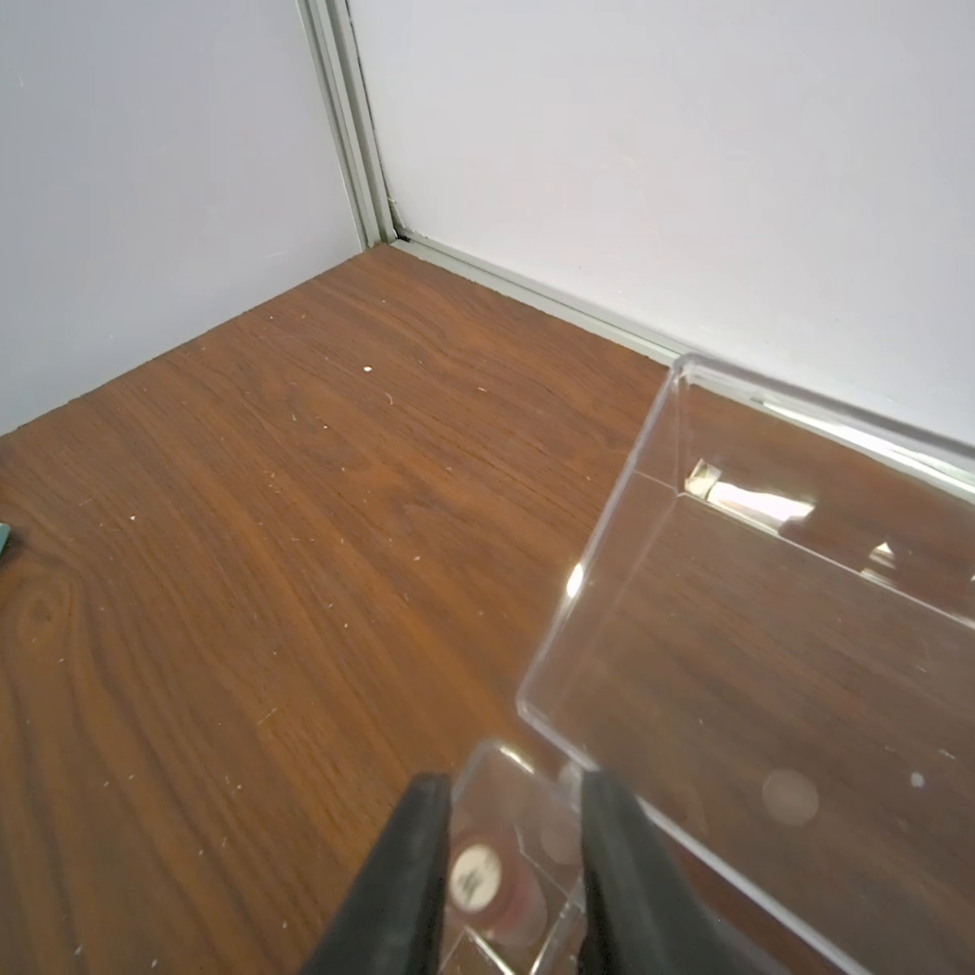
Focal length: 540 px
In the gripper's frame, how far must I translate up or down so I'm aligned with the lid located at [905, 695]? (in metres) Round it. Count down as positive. 0.09
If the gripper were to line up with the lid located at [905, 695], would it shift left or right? right
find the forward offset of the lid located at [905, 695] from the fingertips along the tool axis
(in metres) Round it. 0.11
